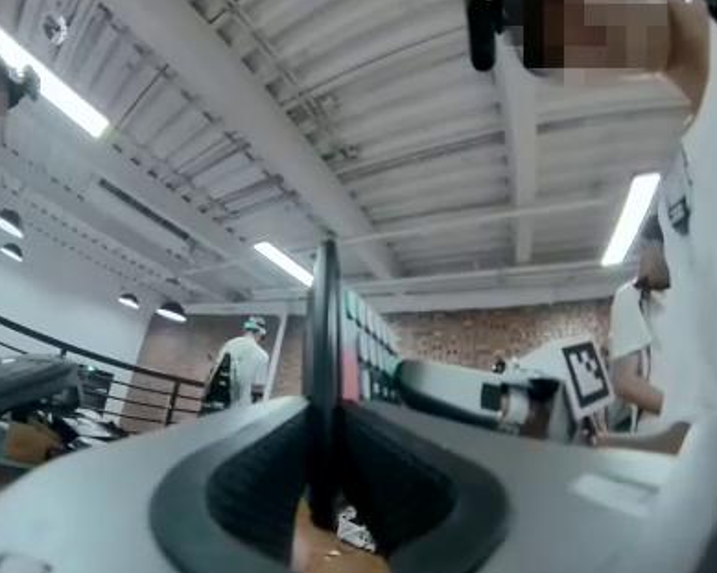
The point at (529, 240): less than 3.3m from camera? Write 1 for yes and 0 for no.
1

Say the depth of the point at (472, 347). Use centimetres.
325.5cm

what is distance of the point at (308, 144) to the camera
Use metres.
2.029m

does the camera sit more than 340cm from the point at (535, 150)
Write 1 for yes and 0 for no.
0

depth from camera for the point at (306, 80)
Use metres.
1.563m

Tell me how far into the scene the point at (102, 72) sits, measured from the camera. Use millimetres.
1256mm

